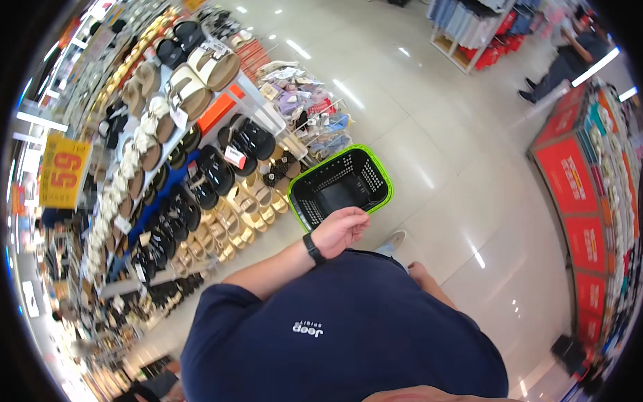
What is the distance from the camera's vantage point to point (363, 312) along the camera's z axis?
0.277 metres

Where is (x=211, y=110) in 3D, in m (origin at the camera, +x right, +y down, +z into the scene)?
(-0.427, -0.350, 0.692)

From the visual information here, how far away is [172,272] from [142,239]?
646 millimetres

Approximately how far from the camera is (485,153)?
5.824 ft

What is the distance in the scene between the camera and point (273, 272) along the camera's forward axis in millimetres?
400

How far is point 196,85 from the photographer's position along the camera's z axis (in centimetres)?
37.1

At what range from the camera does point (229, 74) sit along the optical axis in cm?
37.1

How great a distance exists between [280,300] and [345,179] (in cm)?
141.4

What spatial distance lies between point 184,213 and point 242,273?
536 millimetres

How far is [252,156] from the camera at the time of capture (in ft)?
2.317

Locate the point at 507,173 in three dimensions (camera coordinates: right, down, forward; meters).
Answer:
(2.269, -0.361, 1.849)

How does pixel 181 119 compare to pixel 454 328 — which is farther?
pixel 181 119

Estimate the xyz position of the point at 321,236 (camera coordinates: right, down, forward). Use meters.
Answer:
(-0.001, 0.069, 0.411)

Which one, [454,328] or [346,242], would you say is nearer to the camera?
[454,328]

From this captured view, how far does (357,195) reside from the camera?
5.462ft

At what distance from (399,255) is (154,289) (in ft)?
6.791

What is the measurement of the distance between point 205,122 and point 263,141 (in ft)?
0.866

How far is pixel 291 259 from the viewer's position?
0.406 meters

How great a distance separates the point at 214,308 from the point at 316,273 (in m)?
0.216

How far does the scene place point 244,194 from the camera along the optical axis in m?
1.088
